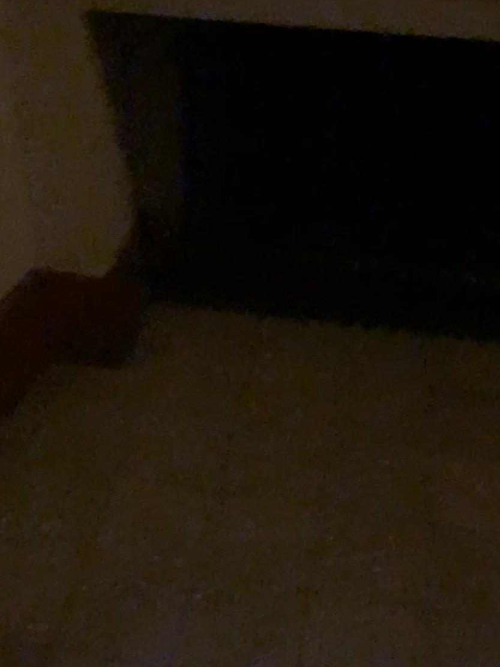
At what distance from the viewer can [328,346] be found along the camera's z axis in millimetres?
2193

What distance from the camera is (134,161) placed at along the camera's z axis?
205 cm

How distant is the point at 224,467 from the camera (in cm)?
187

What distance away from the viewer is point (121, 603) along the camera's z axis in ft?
5.25

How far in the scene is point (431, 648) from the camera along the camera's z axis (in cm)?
156

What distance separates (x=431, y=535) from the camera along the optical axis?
1.75 meters

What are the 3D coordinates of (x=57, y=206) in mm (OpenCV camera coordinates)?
(-395, -260, 1948)

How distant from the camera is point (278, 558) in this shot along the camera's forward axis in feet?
5.57

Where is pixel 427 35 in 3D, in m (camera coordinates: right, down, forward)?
(0.30, -0.51, 1.65)

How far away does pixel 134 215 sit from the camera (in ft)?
6.92

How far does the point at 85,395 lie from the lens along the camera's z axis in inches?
79.6
